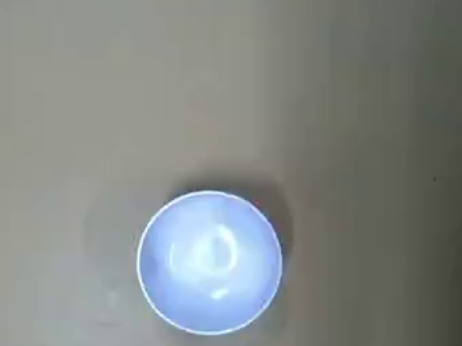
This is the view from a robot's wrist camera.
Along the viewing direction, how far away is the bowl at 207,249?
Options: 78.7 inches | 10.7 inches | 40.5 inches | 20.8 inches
20.8 inches

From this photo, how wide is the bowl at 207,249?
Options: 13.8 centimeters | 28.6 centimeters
13.8 centimeters

